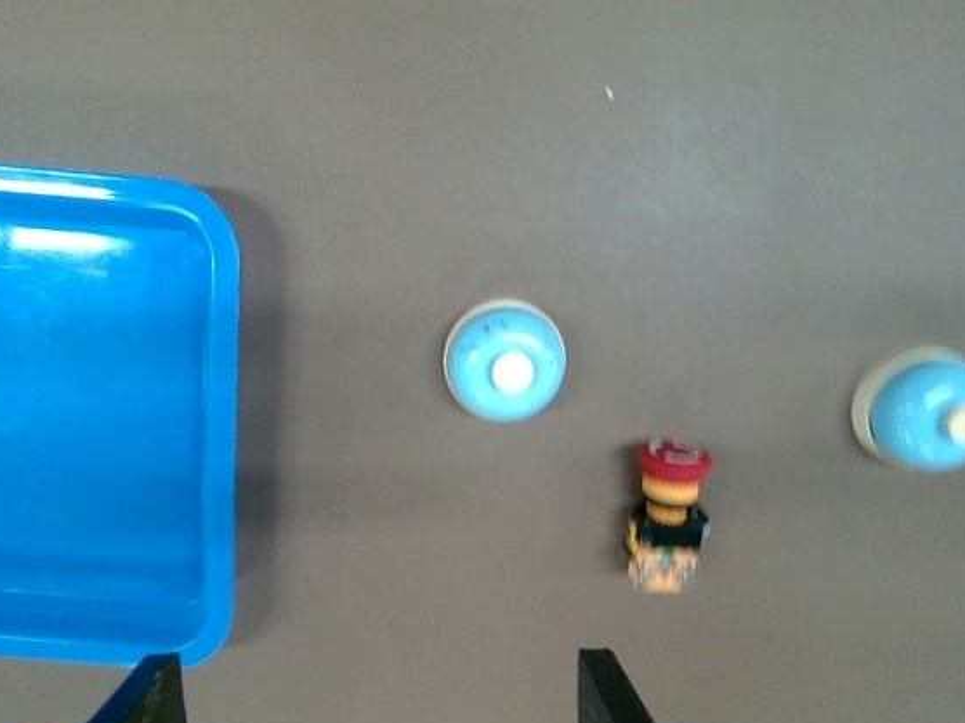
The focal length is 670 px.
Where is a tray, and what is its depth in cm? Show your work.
Location: (21, 416)
Endpoints: (44, 658), (53, 171)
Apparent size = sqrt((53 - 44)^2 + (658 - 171)^2) = 487 px
Physical size ≈ 26.2 cm
Distance = focal length * physical size / apparent size = 670 * 26.2 / 487 = 36.0 cm
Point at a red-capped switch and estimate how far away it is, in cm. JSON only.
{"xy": [667, 514], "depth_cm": 35.7}
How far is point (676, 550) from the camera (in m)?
0.359
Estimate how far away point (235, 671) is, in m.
0.410
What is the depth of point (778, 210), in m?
0.345
